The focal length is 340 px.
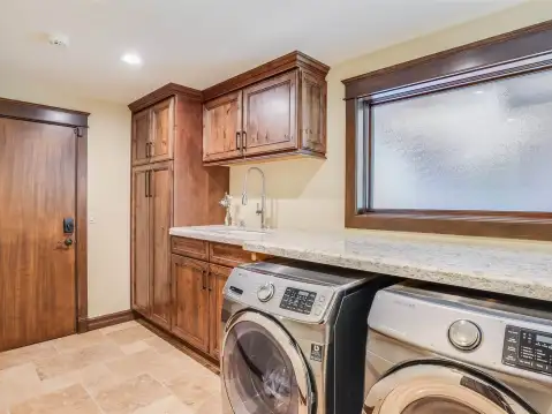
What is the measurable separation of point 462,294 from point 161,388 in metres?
2.04

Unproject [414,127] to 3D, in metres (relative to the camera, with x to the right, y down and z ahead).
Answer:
(0.90, -0.51, 2.16)

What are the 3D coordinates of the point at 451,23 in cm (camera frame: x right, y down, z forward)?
(98, -102, 185)

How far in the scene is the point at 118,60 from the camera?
2.51 metres

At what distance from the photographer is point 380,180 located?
7.65 ft

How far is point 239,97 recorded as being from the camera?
277 centimetres

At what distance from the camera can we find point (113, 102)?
11.5ft

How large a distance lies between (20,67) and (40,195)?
3.41 ft

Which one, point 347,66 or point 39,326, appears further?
point 39,326

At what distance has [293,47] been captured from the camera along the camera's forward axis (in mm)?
2245

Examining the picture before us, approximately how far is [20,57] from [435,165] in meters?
2.91

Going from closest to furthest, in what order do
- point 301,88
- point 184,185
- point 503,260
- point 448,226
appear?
point 503,260 < point 448,226 < point 301,88 < point 184,185

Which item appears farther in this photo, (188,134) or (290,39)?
(188,134)

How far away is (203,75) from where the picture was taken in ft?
9.11

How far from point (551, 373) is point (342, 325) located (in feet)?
2.21

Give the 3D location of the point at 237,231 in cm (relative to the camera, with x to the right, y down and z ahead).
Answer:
(-31, 20, 285)

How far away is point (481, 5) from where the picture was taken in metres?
1.68

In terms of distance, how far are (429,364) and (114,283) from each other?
330cm

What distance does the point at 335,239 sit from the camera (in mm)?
2126

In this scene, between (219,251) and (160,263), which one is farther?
(160,263)

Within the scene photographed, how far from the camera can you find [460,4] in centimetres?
168

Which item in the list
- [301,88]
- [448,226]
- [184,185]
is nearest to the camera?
[448,226]

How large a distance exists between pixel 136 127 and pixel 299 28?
7.27 ft
